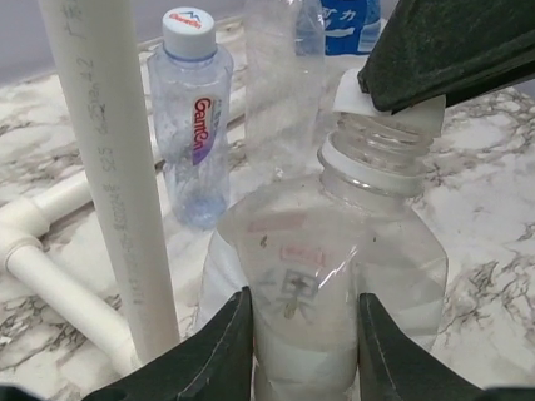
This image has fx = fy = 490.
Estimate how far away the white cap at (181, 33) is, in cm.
28.8
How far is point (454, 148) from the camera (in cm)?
55.6
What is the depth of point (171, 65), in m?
0.305
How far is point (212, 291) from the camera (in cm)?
16.0
